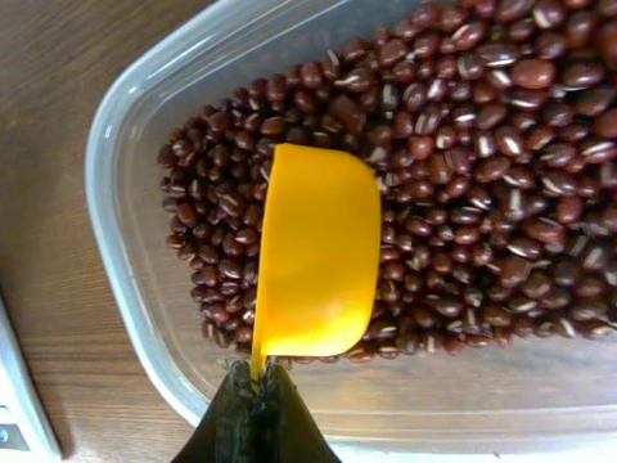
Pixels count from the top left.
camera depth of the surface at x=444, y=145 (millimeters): 113
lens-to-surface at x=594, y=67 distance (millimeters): 96
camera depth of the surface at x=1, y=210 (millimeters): 254
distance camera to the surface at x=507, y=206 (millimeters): 112
